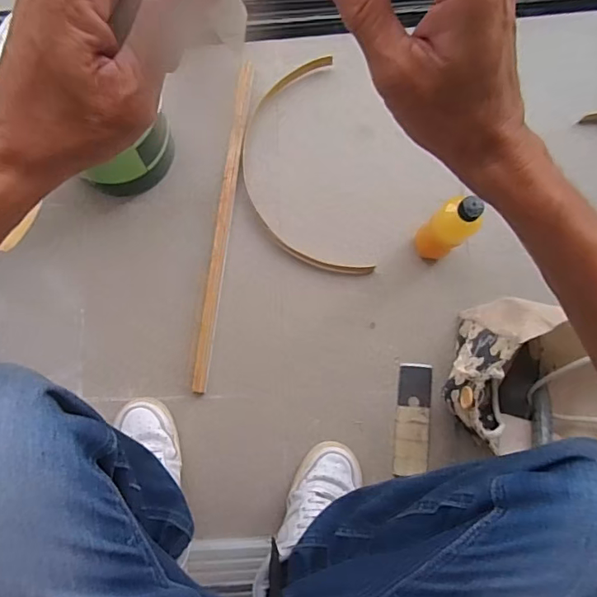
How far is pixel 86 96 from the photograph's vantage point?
0.695 feet

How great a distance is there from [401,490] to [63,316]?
1.791 ft

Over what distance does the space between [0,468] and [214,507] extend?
20.15 inches

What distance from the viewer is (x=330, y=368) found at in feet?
2.480

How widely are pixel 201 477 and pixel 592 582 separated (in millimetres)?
534

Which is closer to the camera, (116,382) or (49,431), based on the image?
(49,431)

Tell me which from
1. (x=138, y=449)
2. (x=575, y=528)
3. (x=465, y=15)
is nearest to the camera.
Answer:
(x=465, y=15)

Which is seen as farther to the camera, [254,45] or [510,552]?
[254,45]

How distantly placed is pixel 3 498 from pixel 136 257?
563mm

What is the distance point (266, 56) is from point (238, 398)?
21.70 inches

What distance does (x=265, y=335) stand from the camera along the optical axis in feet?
2.492

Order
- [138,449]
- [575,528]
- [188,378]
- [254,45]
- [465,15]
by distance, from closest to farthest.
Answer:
[465,15]
[575,528]
[138,449]
[188,378]
[254,45]

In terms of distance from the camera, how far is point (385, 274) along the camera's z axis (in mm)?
784

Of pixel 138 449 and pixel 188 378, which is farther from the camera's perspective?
pixel 188 378

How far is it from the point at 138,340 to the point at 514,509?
57.3 centimetres

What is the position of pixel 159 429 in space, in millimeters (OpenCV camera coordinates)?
(-193, 182, 678)

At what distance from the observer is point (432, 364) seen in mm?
767

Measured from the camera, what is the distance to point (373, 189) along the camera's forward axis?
2.604 feet

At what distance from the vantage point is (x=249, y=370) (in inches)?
29.63

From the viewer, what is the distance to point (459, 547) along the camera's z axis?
0.352 meters

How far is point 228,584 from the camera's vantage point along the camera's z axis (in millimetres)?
652

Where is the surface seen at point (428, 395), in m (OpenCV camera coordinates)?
(0.200, 0.150, 0.756)

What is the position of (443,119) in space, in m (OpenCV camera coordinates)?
(0.069, -0.085, 0.241)
